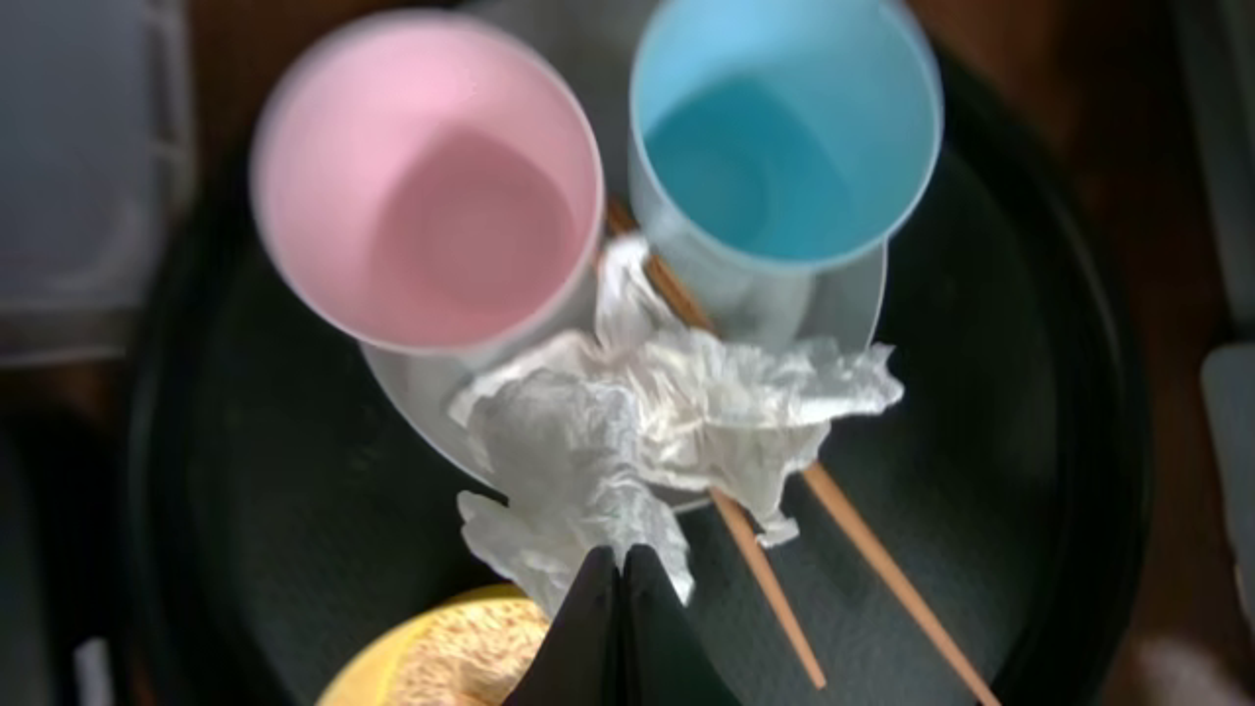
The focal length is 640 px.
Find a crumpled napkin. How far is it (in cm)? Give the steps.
Location: (667, 424)
Endpoints: (550, 342), (787, 538)
Apparent span = sqrt((787 - 550)^2 + (538 - 342)^2) = 308 px
Physical span: about 10.0 cm
Distance = focal length * physical span / apparent span = 640 * 10.0 / 308 = 20.8 cm
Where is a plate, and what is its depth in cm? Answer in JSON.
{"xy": [869, 322], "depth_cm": 22.7}
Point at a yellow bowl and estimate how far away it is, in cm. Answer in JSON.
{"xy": [442, 657], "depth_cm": 21.9}
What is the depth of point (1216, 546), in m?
0.267
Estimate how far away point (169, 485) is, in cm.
21.3
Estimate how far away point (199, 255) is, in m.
0.210
